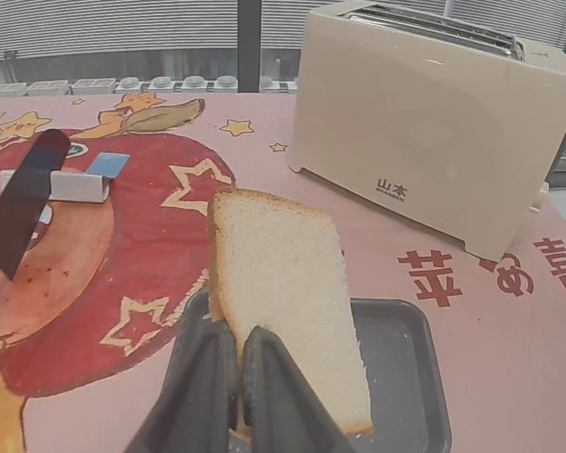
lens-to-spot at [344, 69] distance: 26 centimeters
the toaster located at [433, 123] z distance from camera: 24 centimeters
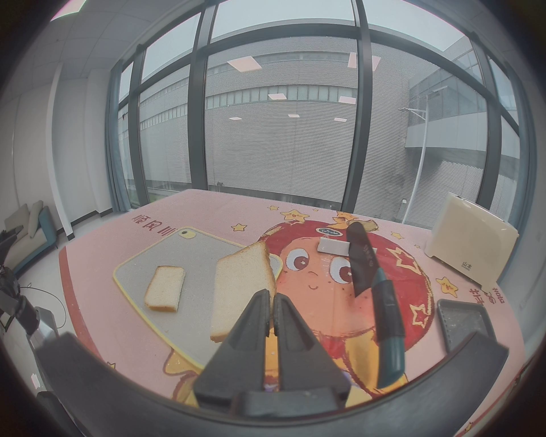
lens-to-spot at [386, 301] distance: 11 centimeters
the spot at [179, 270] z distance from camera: 20 centimeters
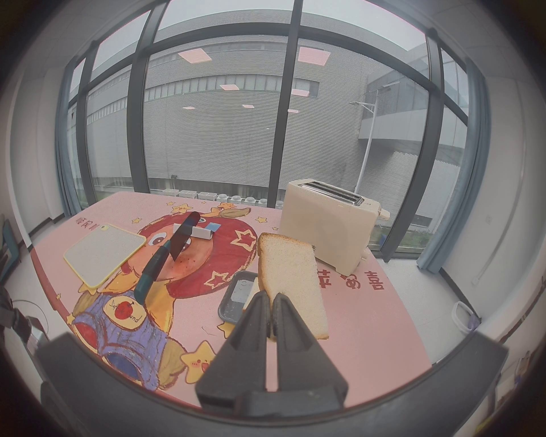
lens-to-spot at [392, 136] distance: 100 centimeters
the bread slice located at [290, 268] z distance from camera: 11 centimeters
